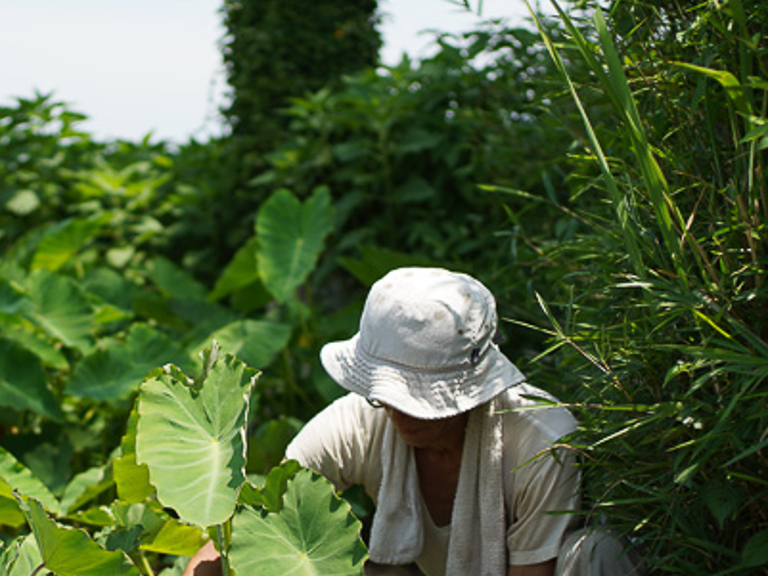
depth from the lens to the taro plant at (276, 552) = 2.19 metres
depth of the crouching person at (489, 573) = 2.42 metres
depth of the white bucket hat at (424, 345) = 2.29 metres
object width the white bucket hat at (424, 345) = 0.28 metres
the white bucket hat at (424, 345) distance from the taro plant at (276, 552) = 0.42 metres
